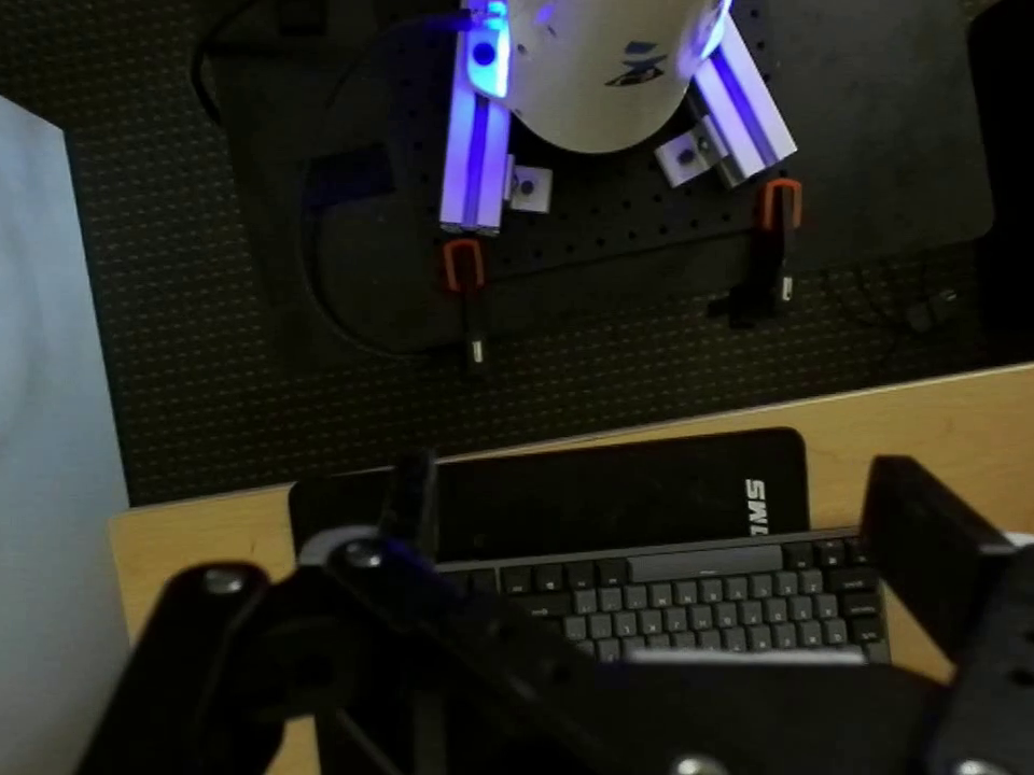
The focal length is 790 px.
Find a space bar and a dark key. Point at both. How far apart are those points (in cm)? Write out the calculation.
Space bar: pixel (754, 558), depth ≈ 60.6 cm
Dark key: pixel (548, 582), depth ≈ 60.3 cm
Gap in the image plane ≈ 15.9 cm
Depth gap = 60.6 - 60.3 = 0.3 cm
Distance = sqrt(gap in the image plane^2 + depth gap^2) = sqrt(15.9^2 + 0.3^2) = 15.9 cm
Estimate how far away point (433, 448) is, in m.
1.437
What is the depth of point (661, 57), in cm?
48.3
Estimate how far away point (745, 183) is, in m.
0.627
